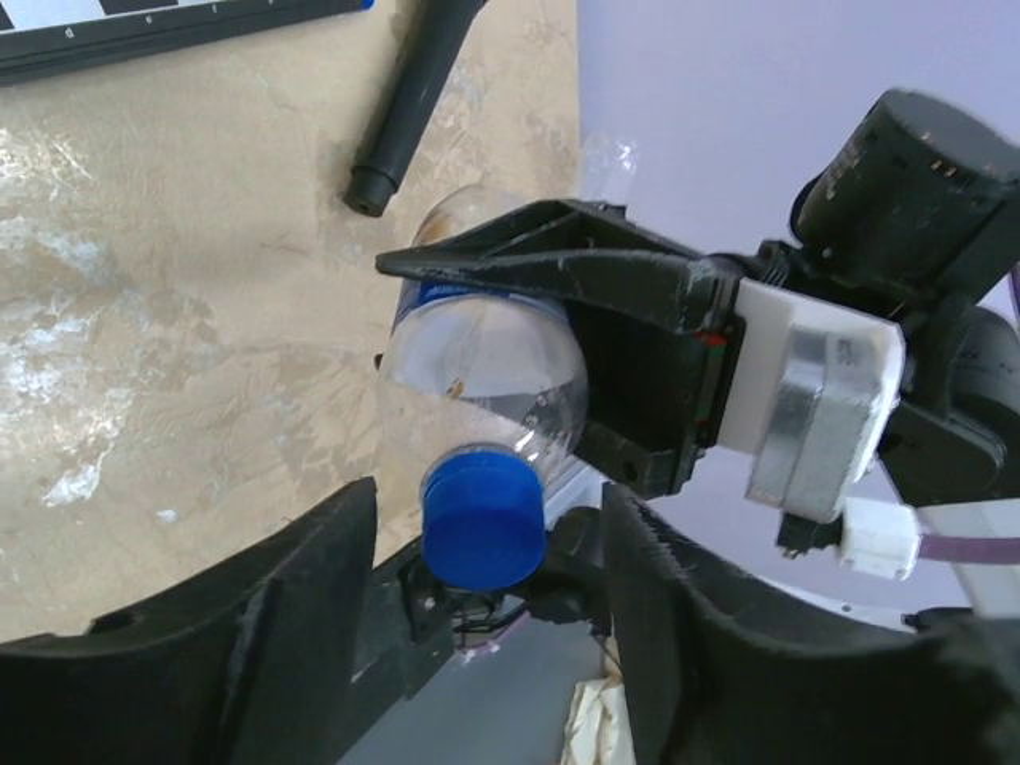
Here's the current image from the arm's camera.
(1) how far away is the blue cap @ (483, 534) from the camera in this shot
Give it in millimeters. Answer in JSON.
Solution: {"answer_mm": 142}
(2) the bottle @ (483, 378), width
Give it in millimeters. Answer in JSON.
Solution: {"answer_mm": 56}
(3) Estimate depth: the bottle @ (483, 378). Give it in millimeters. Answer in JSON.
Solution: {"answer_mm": 171}
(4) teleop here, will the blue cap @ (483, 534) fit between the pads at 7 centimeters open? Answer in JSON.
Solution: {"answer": true}
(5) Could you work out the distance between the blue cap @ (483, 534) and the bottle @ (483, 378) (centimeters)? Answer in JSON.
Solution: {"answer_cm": 4.6}
